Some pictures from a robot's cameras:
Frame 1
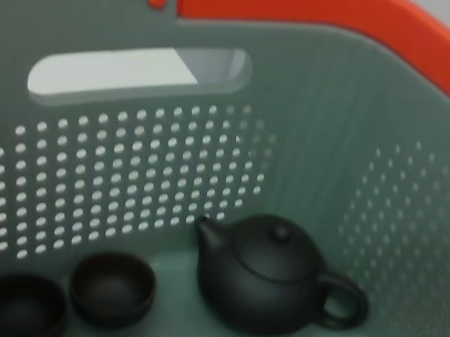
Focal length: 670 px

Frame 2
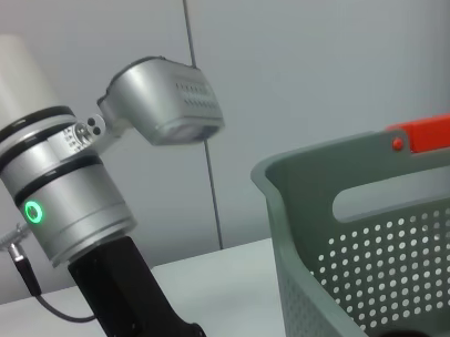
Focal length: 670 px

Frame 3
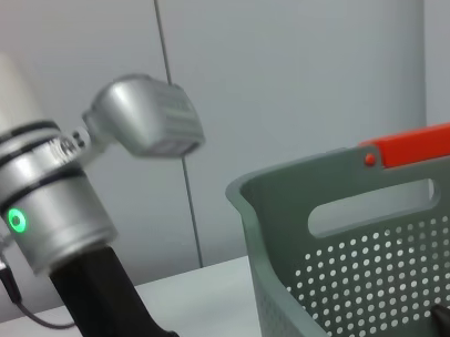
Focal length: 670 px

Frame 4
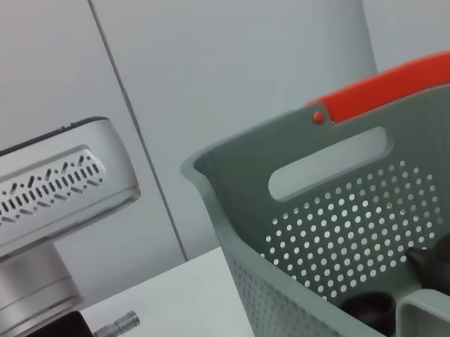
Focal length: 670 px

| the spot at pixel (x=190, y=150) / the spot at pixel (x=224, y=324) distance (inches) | 9.5 |
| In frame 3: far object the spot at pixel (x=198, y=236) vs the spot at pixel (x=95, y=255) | spot at pixel (x=198, y=236) |
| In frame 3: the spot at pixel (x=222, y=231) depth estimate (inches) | 31.8 |
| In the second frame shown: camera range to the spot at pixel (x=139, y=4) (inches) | 27.7 |
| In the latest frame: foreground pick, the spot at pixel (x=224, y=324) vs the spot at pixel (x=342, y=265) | spot at pixel (x=342, y=265) |
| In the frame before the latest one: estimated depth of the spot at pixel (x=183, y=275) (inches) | 30.3 |
